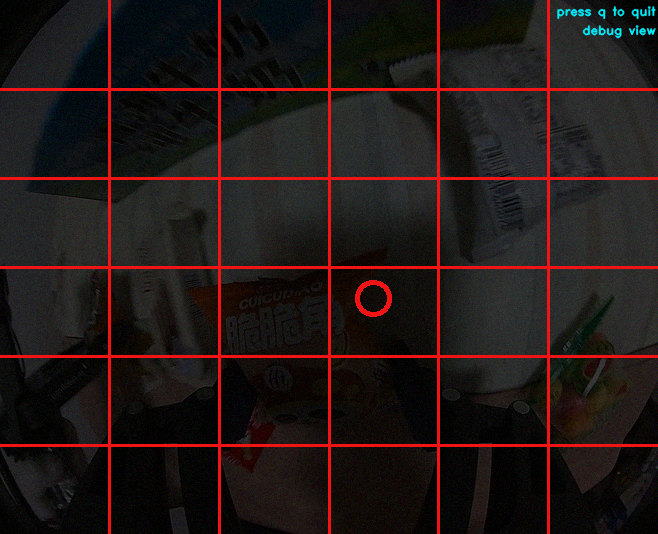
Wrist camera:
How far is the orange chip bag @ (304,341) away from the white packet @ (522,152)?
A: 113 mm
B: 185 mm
A
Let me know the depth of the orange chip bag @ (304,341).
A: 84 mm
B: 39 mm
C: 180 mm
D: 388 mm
A
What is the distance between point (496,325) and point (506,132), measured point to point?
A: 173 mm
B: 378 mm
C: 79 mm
C
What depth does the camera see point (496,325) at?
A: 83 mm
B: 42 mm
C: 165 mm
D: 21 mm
A
